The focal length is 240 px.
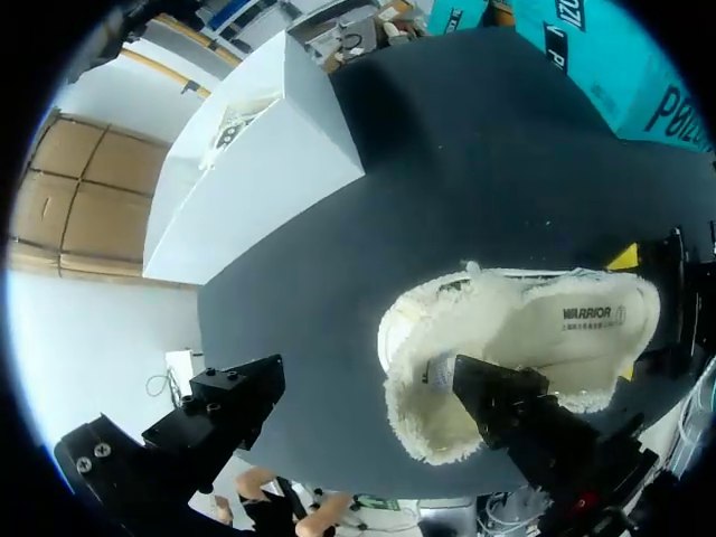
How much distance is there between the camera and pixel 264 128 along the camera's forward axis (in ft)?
0.48

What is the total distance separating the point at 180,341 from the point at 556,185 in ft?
4.78

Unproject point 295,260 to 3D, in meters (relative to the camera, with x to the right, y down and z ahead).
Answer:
(-0.091, -0.023, 0.278)

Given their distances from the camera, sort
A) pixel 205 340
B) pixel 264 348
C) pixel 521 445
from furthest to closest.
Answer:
pixel 205 340
pixel 264 348
pixel 521 445

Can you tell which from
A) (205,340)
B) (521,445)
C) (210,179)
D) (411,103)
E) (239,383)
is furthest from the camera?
(205,340)

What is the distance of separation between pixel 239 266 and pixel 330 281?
0.575 ft

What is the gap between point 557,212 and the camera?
0.17 meters

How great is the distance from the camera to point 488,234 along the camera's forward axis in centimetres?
19.3

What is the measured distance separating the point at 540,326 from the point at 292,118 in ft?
0.84

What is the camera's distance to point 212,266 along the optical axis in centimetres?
32.8

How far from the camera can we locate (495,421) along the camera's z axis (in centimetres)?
6.6

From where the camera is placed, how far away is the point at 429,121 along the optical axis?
0.23 metres

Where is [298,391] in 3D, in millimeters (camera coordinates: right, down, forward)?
(-90, 139, 260)

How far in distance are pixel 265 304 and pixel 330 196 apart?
16.4cm

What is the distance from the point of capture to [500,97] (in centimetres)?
19.0

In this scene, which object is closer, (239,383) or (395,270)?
(239,383)

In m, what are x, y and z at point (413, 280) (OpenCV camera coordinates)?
(0.040, 0.001, 0.219)

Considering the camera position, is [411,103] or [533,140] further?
[411,103]

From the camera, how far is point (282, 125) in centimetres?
15.2

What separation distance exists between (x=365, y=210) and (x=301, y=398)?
236mm

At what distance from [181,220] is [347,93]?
297 millimetres

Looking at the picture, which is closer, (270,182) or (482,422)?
(482,422)

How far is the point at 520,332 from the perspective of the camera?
15.2 centimetres
